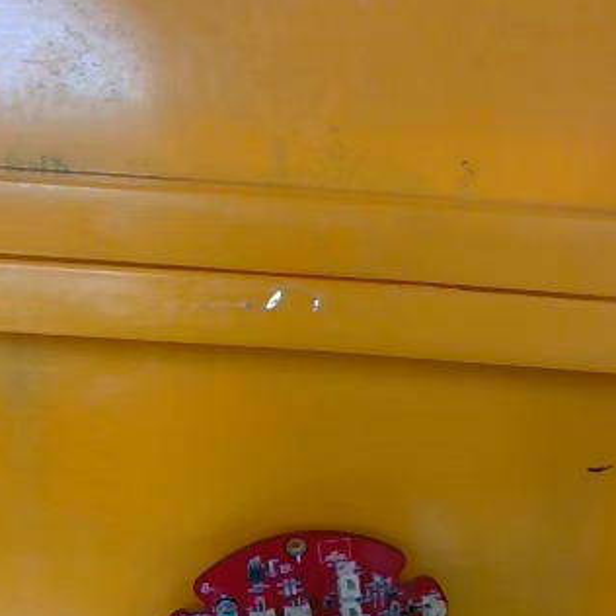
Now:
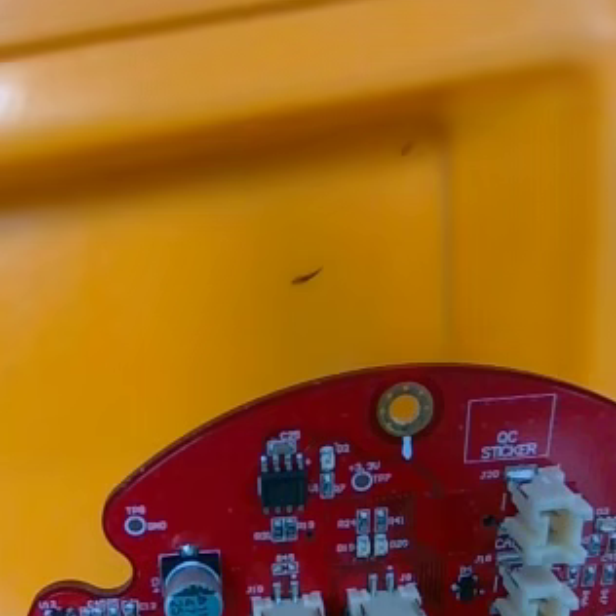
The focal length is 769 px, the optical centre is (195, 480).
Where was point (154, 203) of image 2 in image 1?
[501, 381]
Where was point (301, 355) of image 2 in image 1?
[573, 529]
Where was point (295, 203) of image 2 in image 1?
[612, 408]
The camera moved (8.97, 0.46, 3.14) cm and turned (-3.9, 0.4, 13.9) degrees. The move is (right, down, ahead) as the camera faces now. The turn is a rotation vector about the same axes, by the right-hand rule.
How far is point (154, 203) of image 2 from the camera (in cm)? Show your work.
Match in image 1: (501, 381)
Lens distortion: small
Without the rotation = (501, 381) rotated by (3.9, -0.4, -13.9) degrees = (460, 257)
Shift in x = 460 − 154 = 306 px
Pixels from centre = 460 − 195 = 265 px
Depth = (focal length × move right − pixels from centre × move ahead) / shift = (769 × 8.97 − 265 × 3.14) / 306 = (6897.93 − 832.1) / 306 = 6065.83 / 306 = 19.8 cm
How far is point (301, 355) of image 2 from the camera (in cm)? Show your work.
Match in image 1: (573, 529)
Lens distortion: small
Without the rotation = (573, 529) rotated by (3.9, -0.4, -13.9) degrees = (562, 386)
Shift in x = 562 − 301 = 261 px
Pixels from centre = 562 − 195 = 367 px
Depth = (focal length × move right − pixels from centre × move ahead) / shift = (769 × 8.97 − 367 × 3.14) / 261 = (6897.93 − 1152.38) / 261 = 5745.55 / 261 = 22.0 cm
